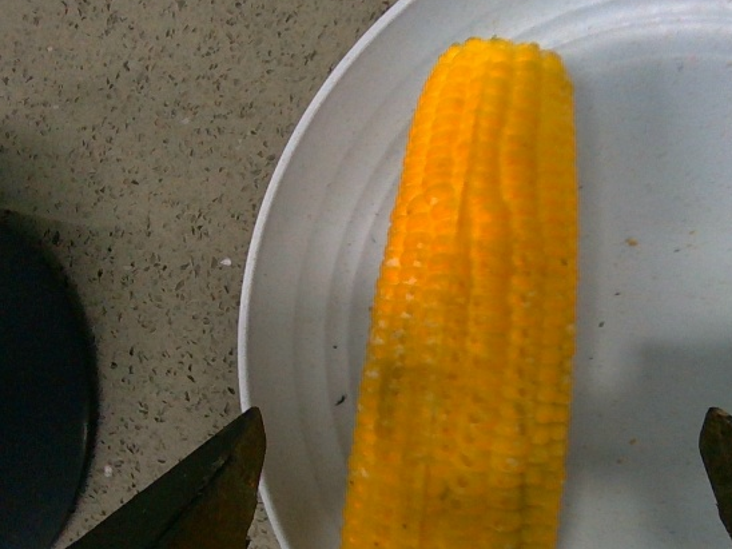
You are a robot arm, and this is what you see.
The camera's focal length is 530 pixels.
Sideways distance, fingertips to the corn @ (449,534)? Report lengths in cm.
Answer:
Looks like 0.4 cm left.
Could you estimate how far the corn is from the camera? Report lengths in cm.
Answer:
10.6 cm.
